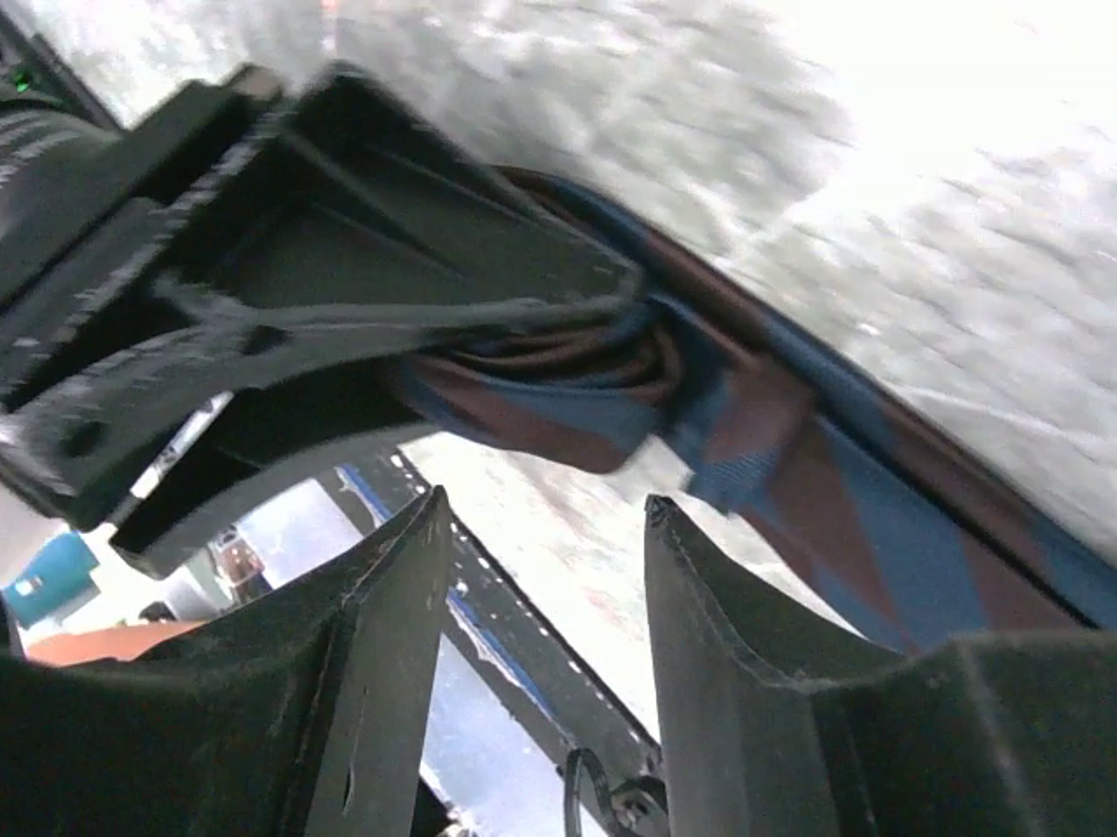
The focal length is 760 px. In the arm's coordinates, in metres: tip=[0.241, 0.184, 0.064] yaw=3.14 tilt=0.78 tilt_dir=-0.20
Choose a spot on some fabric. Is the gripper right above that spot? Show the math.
Fabric: at (896, 523)
Going straight down, the gripper lands at: (701, 391)
Offset right in the image ≈ 0.050 m
Offset up in the image ≈ -0.007 m
Image right, in the arm's axes = (cos(yaw), sin(yaw)) = (cos(3.14), sin(3.14)) = (-1.000, 0.002)
Image up, in the arm's axes = (-sin(yaw), cos(yaw)) = (-0.002, -1.000)
Move = offset right × image right + offset up × image up = 0.050 × (-1.000, 0.002) + (-0.007) × (-0.002, -1.000) = (-0.050, 0.007) m
New position = tip + move = (0.241, 0.184) + (-0.050, 0.007) = (0.191, 0.191) m
Length of the move = √((-0.050)² + 0.007²) = 0.050 m
Lined up (within 0.02 m)? 0.050 ≥ 0.02, so no
